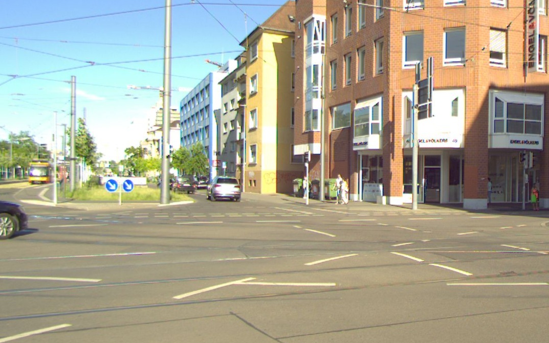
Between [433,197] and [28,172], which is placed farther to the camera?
[28,172]

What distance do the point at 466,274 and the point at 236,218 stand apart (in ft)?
35.3

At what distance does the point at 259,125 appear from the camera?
48.6 meters

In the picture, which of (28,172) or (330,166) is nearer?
(330,166)

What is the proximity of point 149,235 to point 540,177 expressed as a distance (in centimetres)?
2400

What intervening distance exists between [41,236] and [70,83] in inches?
1154

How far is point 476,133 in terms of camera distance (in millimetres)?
26551

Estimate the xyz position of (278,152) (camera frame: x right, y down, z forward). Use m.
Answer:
(0.44, -1.72, 48.88)

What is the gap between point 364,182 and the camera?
108ft

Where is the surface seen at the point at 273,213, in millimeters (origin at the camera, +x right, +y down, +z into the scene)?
(23, 1516, 18890)

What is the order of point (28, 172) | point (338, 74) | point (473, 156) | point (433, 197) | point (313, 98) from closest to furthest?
point (473, 156) → point (433, 197) → point (338, 74) → point (313, 98) → point (28, 172)

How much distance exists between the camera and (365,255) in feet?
30.0

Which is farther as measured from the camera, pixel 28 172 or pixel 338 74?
pixel 28 172

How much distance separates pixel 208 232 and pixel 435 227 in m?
6.04

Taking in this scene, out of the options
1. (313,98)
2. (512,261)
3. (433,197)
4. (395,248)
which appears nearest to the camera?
(512,261)

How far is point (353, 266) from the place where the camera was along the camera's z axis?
818 centimetres

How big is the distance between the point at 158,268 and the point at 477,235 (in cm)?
768

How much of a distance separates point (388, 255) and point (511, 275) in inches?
95.9

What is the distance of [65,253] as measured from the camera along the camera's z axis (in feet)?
33.0

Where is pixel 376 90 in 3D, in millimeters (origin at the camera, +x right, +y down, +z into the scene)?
(6278, -4861, 30673)

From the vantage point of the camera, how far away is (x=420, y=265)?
8086 mm

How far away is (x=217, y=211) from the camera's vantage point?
2002cm

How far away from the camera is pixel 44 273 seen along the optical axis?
8.18 meters
